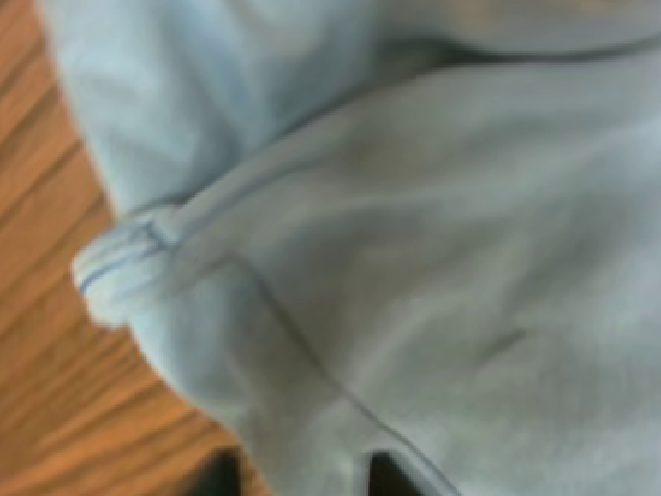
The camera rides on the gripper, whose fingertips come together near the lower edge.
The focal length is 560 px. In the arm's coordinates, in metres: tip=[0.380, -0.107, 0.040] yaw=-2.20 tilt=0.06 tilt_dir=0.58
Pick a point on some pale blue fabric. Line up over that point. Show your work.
Pale blue fabric: at (475, 253)
Going straight down, the gripper lands at: (308, 388)
Offset right in the picture: about 0.030 m
Offset up in the picture: about 0.033 m
Picture right, in the arm's axes = (cos(yaw), sin(yaw)) = (cos(-2.20), sin(-2.20)) = (-0.589, -0.808)
Picture up, in the arm's axes = (-sin(yaw), cos(yaw)) = (0.808, -0.589)
Move = offset right * picture right + offset up * picture up = 0.030 * (-0.589, -0.808) + 0.033 * (0.808, -0.589) = (0.009, -0.044) m
New position = tip + move = (0.380, -0.107) + (0.009, -0.044) = (0.389, -0.151) m
Length of the move = sqrt(0.009^2 + (-0.044)^2) = 0.045 m
Lined up already (within 0.02 m)? 0.045 >= 0.02, so no
